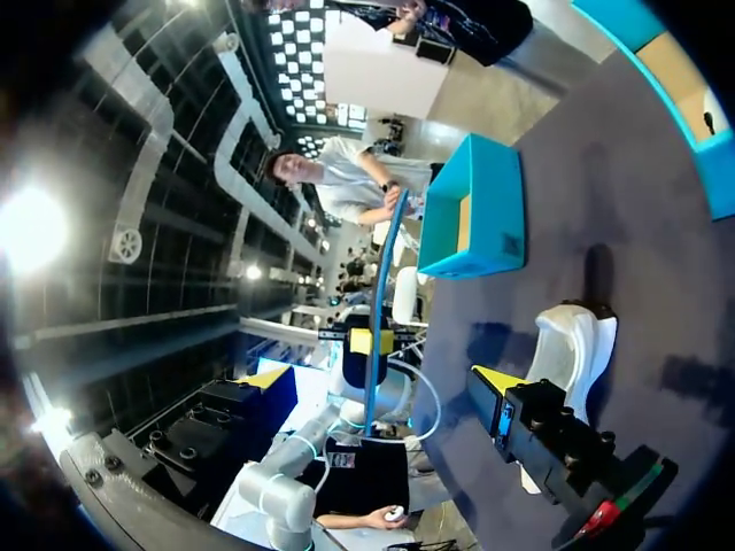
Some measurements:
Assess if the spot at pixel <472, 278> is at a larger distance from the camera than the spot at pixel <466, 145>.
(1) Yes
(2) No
(1) Yes
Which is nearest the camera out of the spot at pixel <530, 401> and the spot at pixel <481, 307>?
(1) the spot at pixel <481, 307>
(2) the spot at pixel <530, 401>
(2) the spot at pixel <530, 401>
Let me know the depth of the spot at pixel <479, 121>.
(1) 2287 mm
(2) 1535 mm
(1) 2287 mm
